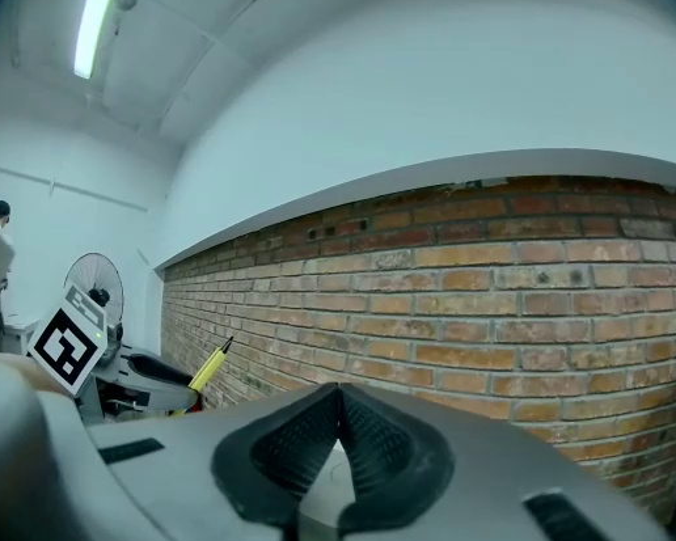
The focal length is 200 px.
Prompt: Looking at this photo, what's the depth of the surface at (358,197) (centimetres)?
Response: 51.8 centimetres

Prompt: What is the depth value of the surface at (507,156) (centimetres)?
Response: 28.4 centimetres

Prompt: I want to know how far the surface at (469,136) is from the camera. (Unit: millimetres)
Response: 311 millimetres

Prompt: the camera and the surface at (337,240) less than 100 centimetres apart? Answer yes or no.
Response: yes

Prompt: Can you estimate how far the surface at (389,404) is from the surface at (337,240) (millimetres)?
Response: 557 millimetres

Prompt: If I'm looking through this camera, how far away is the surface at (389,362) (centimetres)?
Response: 45.6 centimetres

